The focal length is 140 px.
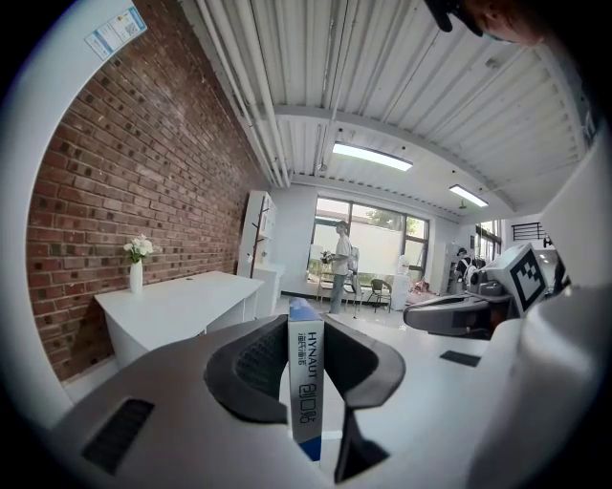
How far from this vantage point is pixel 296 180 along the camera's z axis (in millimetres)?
3166

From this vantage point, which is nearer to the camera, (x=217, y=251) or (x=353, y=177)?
(x=217, y=251)

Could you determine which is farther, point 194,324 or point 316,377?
point 194,324

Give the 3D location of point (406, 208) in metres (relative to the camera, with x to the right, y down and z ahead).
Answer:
(2.852, -1.052, 3.423)

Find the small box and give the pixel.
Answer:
(307,392)

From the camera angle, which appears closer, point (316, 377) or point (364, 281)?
point (316, 377)

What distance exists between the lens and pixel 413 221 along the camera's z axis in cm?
355.7

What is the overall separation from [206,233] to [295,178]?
8.310ft

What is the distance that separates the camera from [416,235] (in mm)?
3555

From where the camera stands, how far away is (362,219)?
3521mm

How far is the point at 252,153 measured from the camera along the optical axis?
74.30 inches

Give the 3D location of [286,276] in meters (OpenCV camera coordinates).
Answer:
(-0.379, 0.670, 3.185)

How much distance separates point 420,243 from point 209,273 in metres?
4.93

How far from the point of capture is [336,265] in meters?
2.29

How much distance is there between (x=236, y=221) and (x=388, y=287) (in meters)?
3.39

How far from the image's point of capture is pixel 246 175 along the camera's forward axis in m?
1.86

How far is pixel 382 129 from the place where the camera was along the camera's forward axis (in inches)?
53.16

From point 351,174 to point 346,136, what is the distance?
3.871ft
